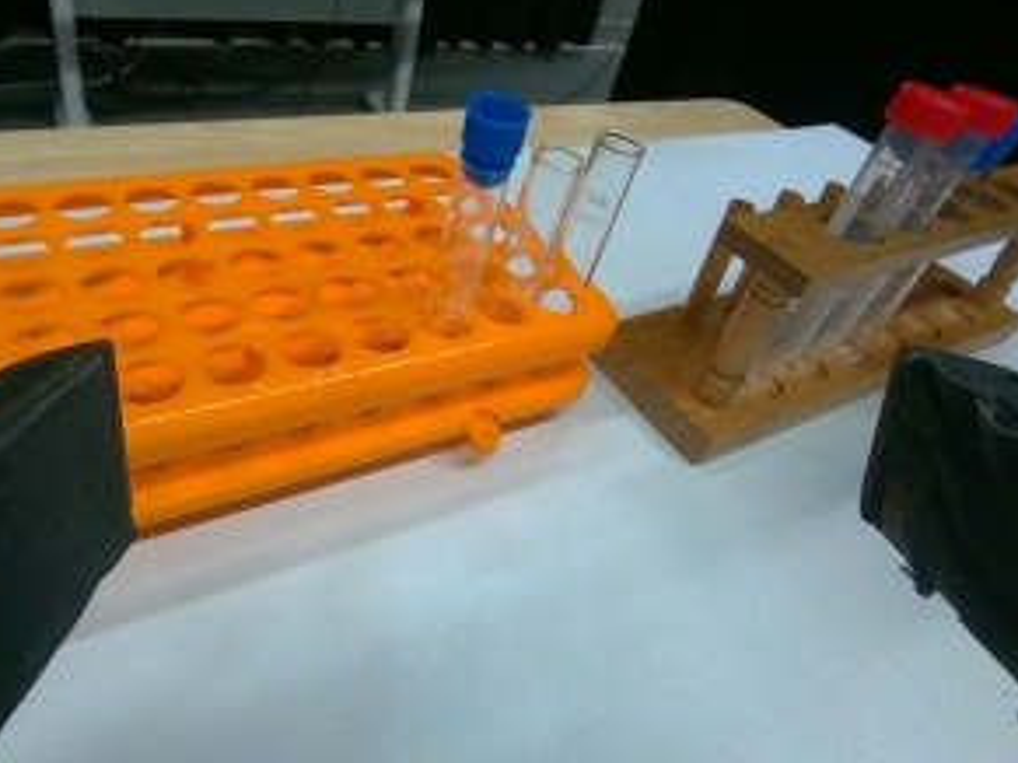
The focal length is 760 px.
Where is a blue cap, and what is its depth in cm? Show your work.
Location: (498, 113)
Edge pixels: (489, 185), (500, 91)
Apparent size = sqrt((500 - 489)**2 + (185 - 91)**2) = 95 px
Real size ~ 2.3 cm
Distance = focal length * real size / apparent size = 760 * 2.3 / 95 = 18.4 cm
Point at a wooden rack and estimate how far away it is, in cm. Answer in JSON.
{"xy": [683, 351], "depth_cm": 30.8}
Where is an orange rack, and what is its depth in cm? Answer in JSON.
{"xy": [246, 271], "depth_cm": 24.7}
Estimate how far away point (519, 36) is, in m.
2.495
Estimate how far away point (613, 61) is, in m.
2.662
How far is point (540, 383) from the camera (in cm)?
26.4
